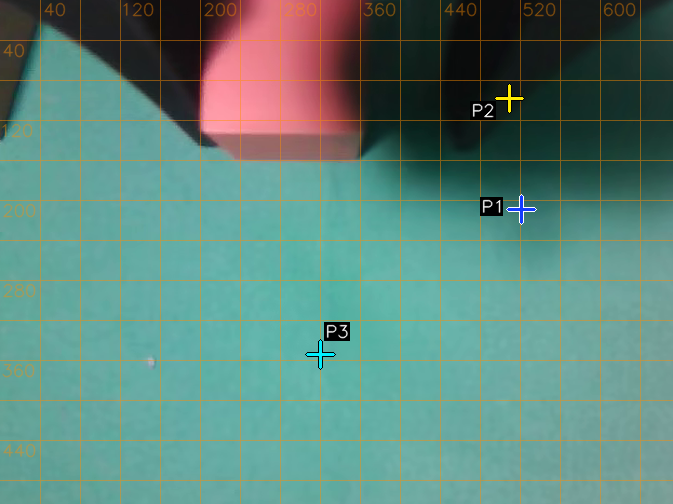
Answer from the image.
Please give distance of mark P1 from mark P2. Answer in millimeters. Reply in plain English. About 38 mm apart.
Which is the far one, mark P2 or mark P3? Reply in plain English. Mark P3 is further.
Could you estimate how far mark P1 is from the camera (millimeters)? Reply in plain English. 128 mm.
